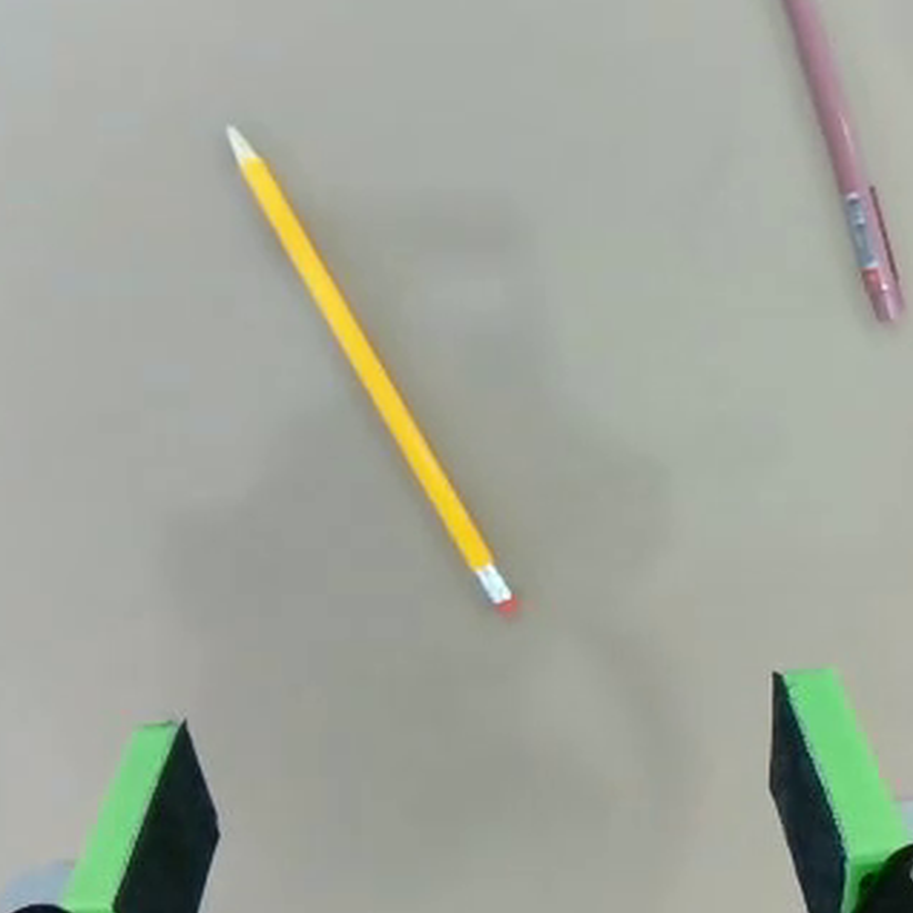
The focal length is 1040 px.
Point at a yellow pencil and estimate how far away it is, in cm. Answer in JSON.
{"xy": [271, 196], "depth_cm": 32.7}
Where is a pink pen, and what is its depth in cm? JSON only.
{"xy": [871, 239], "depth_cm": 33.5}
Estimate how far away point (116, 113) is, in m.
0.331
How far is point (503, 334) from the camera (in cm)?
34.0
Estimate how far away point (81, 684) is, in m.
0.347
